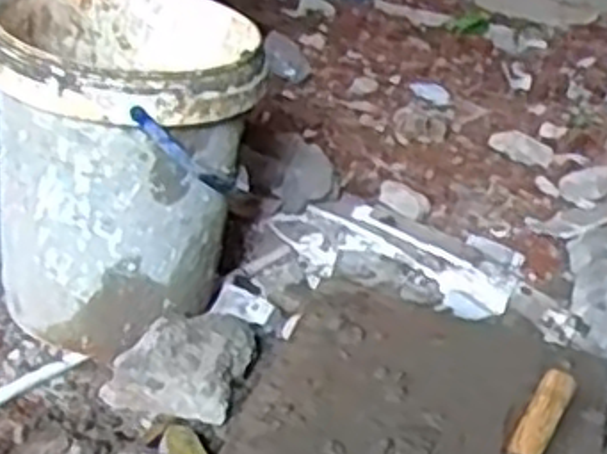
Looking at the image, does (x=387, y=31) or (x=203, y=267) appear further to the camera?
(x=387, y=31)

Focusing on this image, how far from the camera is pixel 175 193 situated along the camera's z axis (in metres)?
1.158

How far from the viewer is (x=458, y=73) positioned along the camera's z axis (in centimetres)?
236.4

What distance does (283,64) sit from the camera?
219.7cm

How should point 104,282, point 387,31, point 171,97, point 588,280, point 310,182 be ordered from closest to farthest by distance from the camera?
point 171,97, point 104,282, point 588,280, point 310,182, point 387,31

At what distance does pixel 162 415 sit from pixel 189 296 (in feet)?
0.528

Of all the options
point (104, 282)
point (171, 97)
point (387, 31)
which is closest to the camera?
point (171, 97)

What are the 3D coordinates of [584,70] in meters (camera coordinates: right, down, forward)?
(0.660, -0.367, 2.513)

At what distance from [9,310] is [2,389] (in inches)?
5.29

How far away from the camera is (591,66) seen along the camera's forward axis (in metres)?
2.519

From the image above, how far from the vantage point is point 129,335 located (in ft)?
4.028

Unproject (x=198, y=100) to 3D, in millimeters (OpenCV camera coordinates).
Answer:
(-108, -129, 1097)

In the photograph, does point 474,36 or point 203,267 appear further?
point 474,36

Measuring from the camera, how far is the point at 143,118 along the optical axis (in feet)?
3.511

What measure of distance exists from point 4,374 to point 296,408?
1.147 feet

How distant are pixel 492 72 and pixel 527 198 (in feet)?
2.440

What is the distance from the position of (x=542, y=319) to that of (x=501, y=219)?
0.275 metres

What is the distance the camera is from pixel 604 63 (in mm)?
2540

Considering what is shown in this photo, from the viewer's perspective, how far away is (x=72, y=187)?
3.732 feet

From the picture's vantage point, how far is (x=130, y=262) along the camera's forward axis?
1.180m

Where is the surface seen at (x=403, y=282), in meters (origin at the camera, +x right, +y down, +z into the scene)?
(0.140, 0.078, 1.497)

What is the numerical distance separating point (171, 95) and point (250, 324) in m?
0.339

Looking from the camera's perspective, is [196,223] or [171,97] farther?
[196,223]
